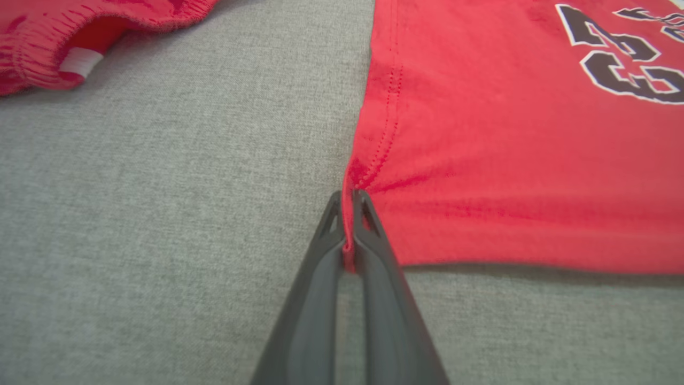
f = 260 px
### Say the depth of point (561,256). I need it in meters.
Around 0.10 m.

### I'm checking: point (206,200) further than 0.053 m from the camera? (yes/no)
Yes.

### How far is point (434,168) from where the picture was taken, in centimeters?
Around 12 cm.

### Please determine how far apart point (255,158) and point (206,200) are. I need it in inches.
Around 1 in.

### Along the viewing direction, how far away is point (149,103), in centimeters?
Around 13 cm.

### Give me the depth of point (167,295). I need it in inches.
Around 4 in.

